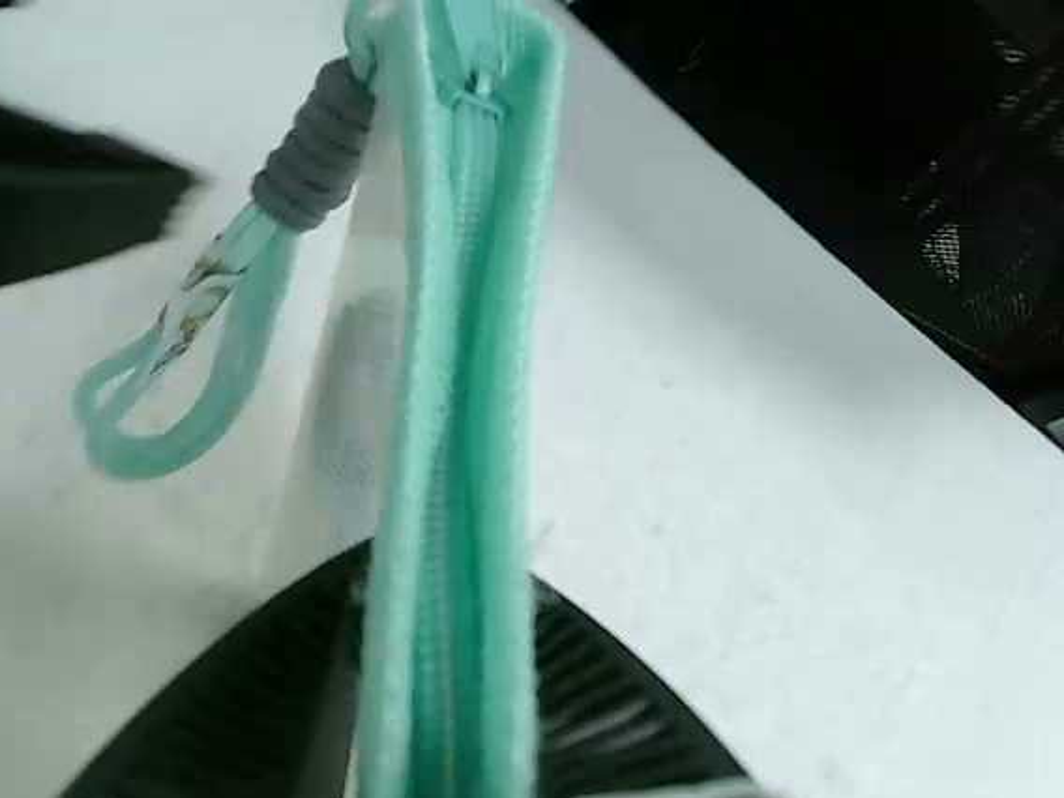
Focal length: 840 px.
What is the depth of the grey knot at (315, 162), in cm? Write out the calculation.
Actual size ≈ 2.8 cm
Opposite edges: (280, 221), (363, 85)
Apparent size = √((363 - 280)² + (221 - 85)²) = 159 px
Distance = focal length · actual size / apparent size = 840 · 2.8 / 159 = 14.8 cm
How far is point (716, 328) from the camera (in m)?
0.461
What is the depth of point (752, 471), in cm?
41.9
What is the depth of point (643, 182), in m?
0.502
